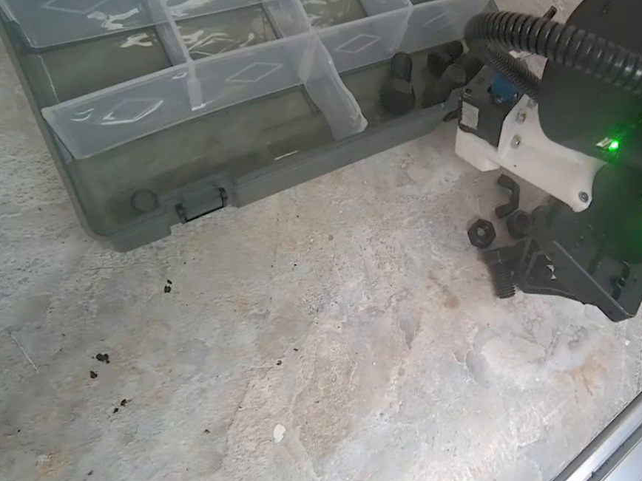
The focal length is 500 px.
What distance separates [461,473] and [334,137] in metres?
0.228

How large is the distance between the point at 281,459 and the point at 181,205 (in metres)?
0.145

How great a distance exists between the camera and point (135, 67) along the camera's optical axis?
0.348m

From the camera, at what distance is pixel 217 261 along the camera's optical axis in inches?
12.84

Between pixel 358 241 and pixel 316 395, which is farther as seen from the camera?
pixel 358 241

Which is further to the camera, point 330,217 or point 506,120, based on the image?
point 330,217

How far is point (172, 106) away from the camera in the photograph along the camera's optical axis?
0.318m

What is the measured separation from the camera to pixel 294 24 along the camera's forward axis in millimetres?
332

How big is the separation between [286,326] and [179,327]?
0.059 m

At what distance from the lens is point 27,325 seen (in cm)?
30.5

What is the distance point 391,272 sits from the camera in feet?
1.111

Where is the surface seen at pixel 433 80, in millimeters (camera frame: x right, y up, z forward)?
(87, 115, 372)

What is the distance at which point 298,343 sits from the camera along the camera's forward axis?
319 mm

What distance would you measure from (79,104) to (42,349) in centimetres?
12.2

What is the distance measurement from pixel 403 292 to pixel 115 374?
170 mm

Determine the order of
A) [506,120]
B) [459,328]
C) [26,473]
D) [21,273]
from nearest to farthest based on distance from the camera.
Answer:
[506,120], [26,473], [21,273], [459,328]

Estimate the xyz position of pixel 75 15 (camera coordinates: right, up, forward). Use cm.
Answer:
(-13.4, 12.1, 32.5)

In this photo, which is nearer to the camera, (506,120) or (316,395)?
(506,120)

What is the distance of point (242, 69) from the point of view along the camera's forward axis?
31.4 cm

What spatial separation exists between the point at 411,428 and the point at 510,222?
158 mm

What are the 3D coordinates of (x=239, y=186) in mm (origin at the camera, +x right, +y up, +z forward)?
(-41, 28, 291)

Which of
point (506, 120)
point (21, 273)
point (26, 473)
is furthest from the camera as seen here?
point (21, 273)

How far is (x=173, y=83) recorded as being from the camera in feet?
0.977
